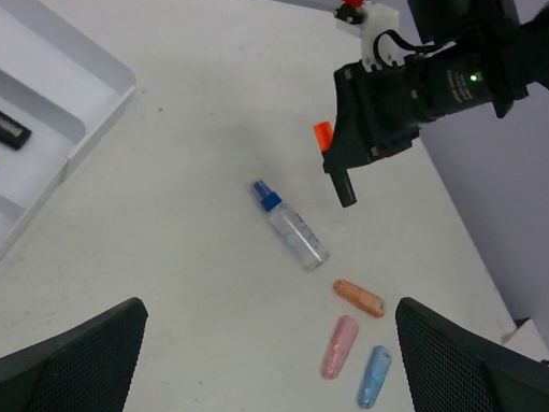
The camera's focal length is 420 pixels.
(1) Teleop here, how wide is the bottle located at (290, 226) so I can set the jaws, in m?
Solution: 0.036 m
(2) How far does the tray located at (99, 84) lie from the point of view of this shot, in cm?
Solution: 45.0 cm
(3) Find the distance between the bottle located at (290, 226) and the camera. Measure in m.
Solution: 0.515 m
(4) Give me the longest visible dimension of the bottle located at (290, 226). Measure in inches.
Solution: 5.2 in
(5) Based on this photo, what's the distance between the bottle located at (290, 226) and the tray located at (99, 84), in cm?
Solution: 26.4 cm
